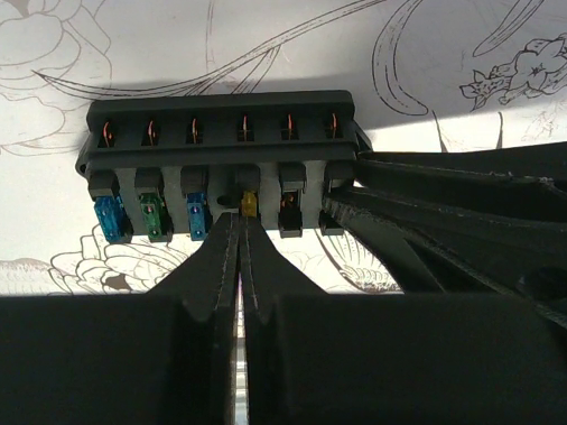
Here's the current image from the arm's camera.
Right now, the small yellow fuse at 248,202 is 0.01 metres from the gripper tips.
The range from the camera to the black fuse box at 222,129 is 0.15 metres.
